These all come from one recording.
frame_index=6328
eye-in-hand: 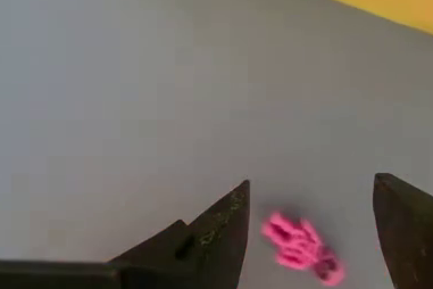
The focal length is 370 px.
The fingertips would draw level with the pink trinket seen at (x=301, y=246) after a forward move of 0.8 in.
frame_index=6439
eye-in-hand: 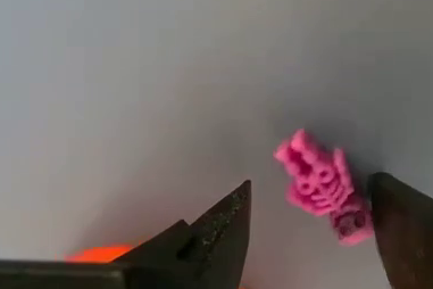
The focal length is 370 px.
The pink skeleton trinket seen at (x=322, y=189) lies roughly 0.3 in from the fingertips.
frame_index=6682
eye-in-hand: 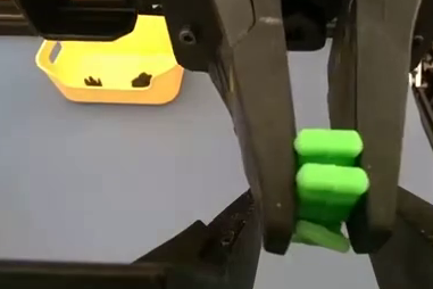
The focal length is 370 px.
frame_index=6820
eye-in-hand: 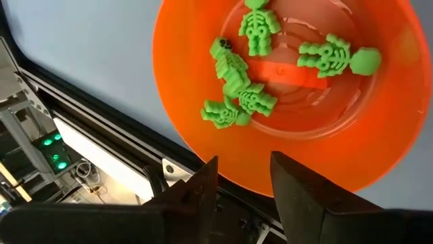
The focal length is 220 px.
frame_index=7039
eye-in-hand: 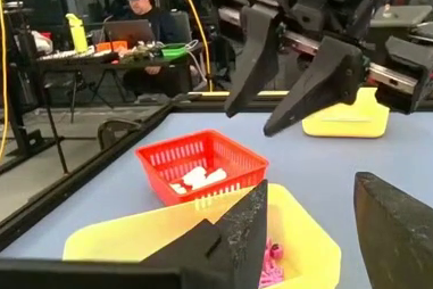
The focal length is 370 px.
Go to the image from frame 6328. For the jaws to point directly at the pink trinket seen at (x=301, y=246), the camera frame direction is down.
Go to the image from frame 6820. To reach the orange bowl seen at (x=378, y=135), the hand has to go right.
